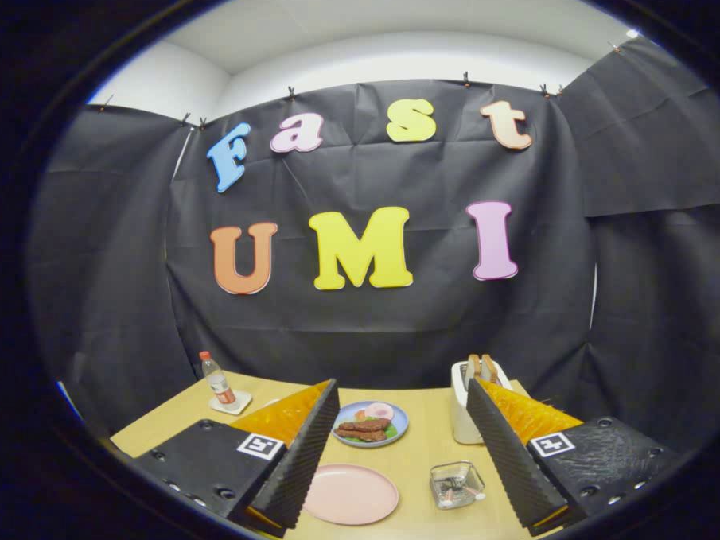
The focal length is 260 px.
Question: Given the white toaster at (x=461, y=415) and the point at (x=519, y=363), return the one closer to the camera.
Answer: Looks like the white toaster at (x=461, y=415).

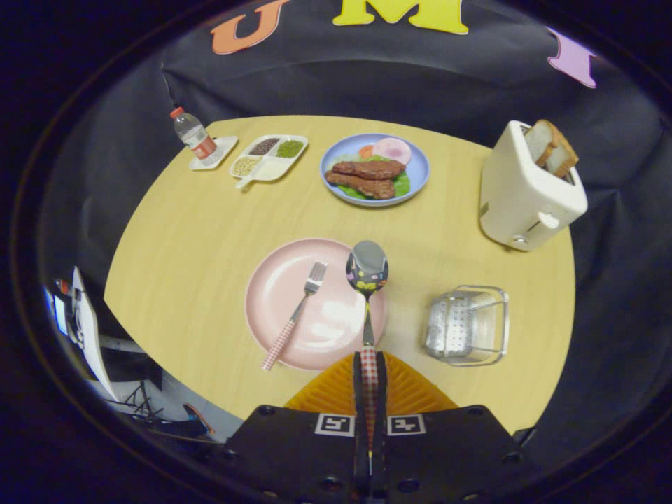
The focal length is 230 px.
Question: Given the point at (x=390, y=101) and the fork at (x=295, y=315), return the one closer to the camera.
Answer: Looks like the fork at (x=295, y=315).

